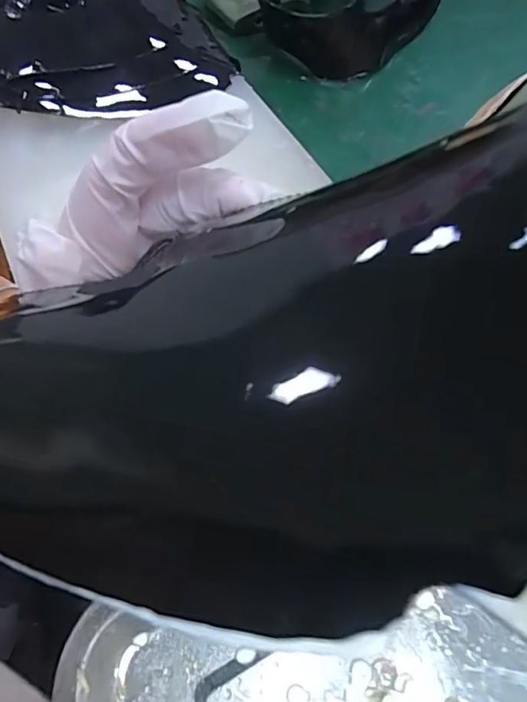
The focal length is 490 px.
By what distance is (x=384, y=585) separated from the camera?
25.4 cm

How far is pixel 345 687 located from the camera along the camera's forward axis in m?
0.236

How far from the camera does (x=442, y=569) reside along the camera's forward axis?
25.8 cm

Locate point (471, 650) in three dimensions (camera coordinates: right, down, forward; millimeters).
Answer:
(91, 133, 249)

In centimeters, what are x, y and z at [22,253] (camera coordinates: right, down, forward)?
(-6.6, -2.7, 12.4)

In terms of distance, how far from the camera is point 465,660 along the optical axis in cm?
24.7

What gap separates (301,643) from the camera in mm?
241

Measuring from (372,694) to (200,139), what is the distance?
241 mm

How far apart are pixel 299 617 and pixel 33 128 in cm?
39.6

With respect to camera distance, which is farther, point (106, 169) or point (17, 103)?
point (17, 103)

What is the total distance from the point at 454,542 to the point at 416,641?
47 millimetres

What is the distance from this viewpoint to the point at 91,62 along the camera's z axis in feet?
1.200

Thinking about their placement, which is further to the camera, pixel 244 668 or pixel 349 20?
pixel 349 20

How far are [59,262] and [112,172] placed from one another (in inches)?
1.25

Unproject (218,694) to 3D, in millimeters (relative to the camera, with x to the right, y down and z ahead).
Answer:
(-22, 149, 232)

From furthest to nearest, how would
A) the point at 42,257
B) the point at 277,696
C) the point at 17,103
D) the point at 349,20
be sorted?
the point at 349,20
the point at 17,103
the point at 277,696
the point at 42,257

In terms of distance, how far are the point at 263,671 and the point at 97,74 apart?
0.412 m

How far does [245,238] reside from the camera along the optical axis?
11.7 centimetres

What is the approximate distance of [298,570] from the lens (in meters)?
0.251

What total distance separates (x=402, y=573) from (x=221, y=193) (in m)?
0.206

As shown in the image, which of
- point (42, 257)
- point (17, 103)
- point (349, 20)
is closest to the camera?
point (42, 257)

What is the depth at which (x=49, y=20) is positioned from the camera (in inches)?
14.57
